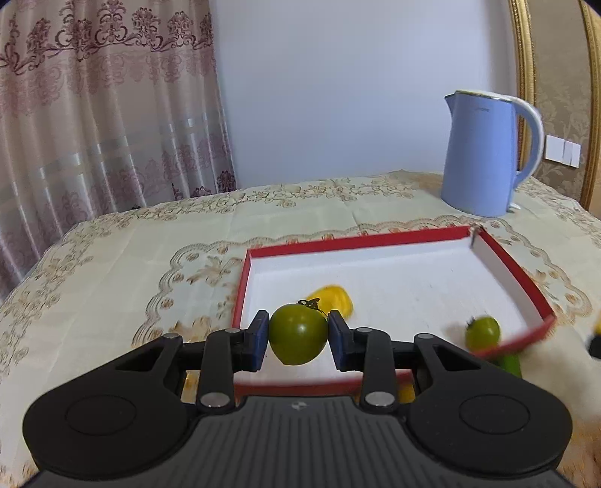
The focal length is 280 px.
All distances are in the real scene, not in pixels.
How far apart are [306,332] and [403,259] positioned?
0.254 meters

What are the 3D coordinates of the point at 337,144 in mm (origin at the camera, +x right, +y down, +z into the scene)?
(167, -451, 1148)

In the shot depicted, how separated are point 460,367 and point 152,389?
0.093 meters

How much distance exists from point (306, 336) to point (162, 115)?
43.68 inches

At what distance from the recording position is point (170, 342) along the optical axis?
8.7cm

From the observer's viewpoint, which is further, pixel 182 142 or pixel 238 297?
pixel 182 142

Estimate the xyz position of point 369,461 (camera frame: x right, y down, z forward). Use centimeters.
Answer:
(1.4, 4.1, 4.2)

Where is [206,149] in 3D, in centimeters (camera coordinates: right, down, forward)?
(-41.7, -44.9, 116.3)

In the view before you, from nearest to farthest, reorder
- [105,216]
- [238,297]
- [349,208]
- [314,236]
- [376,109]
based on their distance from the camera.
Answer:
[238,297] < [314,236] < [349,208] < [105,216] < [376,109]

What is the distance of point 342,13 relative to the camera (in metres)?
0.811

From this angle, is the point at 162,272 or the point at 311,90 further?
the point at 311,90

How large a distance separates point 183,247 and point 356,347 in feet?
1.278

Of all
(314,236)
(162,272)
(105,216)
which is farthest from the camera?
(105,216)

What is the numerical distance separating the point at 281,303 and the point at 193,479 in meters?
0.265

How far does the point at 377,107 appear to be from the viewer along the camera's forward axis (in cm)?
102.0

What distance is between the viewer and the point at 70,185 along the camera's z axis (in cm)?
63.0

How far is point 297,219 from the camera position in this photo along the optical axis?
0.478m

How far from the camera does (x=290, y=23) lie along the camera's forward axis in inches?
34.98

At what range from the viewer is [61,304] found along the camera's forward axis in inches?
12.31

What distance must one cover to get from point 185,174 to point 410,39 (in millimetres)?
1092

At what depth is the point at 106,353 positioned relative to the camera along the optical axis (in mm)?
244

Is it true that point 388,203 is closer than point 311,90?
Yes

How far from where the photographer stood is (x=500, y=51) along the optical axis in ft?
2.042
